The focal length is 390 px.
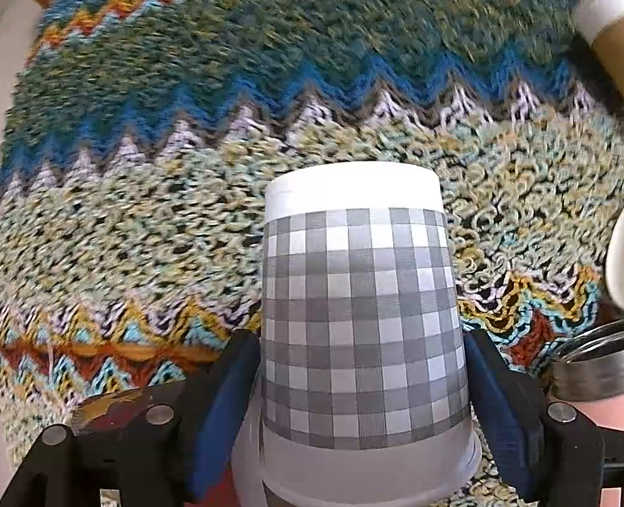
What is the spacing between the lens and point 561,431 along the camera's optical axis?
62mm

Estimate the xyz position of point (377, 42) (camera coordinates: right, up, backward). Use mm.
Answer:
(35, 121, -197)

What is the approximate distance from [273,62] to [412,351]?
7.31 inches

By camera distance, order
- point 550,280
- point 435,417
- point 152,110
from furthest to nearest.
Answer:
point 152,110 > point 550,280 > point 435,417

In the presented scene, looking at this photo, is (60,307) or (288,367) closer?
(288,367)

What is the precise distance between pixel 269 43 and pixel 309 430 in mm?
210

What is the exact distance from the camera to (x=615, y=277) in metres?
0.149

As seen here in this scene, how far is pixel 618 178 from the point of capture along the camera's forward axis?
0.535 ft

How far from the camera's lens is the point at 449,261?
0.099 m

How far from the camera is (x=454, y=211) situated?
0.583ft

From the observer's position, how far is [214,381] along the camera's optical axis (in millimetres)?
90

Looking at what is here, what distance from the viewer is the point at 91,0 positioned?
253 mm

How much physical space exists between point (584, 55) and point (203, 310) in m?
0.271

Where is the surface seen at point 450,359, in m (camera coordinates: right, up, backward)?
(0.033, -0.026, -0.088)

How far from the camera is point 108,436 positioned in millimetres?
74

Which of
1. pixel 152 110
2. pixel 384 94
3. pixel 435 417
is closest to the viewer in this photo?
pixel 435 417

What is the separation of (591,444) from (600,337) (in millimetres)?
130

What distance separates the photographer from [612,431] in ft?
0.203

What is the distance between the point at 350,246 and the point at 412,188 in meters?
0.022

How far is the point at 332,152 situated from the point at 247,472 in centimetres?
15.1

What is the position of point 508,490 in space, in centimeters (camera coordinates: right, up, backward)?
(9.6, -12.3, -15.2)

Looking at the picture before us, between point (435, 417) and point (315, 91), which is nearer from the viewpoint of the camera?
point (435, 417)

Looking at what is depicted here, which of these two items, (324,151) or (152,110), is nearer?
(324,151)
